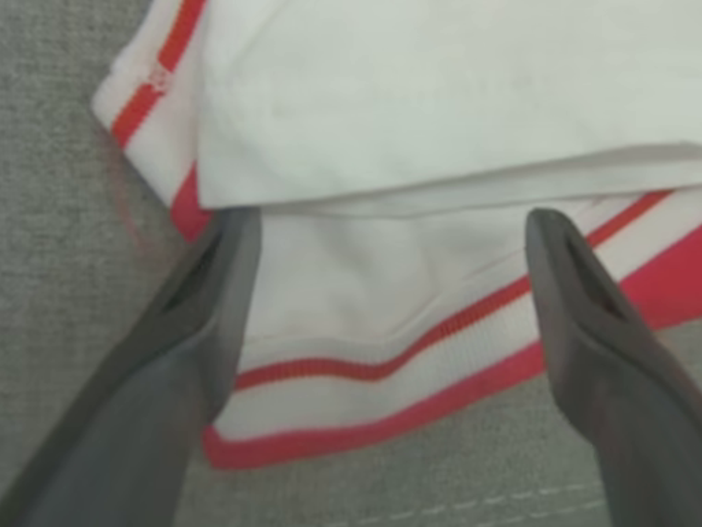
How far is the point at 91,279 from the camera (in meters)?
0.112

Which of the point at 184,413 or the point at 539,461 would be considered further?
the point at 539,461

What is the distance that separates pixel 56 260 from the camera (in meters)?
0.110

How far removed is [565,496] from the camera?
146 millimetres

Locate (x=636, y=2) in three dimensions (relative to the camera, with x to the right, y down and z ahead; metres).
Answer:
(0.053, -0.048, 0.117)

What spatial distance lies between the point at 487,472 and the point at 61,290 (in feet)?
0.291

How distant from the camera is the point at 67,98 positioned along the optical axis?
10.8 cm

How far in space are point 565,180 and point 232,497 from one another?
84 mm

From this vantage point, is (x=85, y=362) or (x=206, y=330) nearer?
(x=206, y=330)

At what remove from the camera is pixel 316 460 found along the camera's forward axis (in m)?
0.128

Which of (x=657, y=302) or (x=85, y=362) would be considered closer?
(x=85, y=362)

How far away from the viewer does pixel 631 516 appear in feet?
0.234

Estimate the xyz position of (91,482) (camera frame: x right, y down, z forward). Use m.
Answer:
(-0.025, 0.021, 0.066)

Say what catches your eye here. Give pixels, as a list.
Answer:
- folded white sleeve (523,63)

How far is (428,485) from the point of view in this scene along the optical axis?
136mm

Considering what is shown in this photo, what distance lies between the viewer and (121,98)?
0.350 ft

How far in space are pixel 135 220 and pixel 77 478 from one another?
5.5cm

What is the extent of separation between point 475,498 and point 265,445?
0.047 metres
